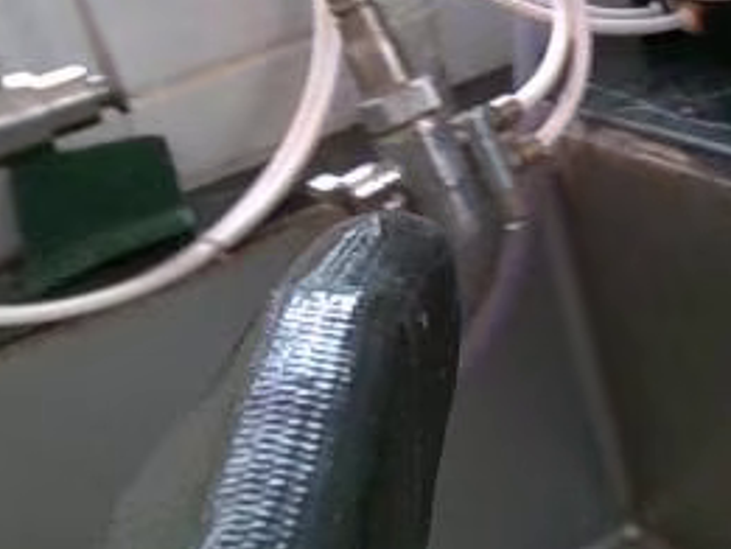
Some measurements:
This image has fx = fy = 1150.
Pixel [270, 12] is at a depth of 48 cm.
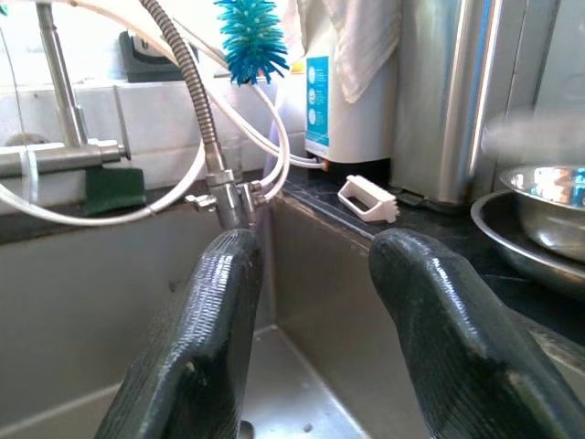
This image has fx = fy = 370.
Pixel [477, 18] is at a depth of 30 cm.
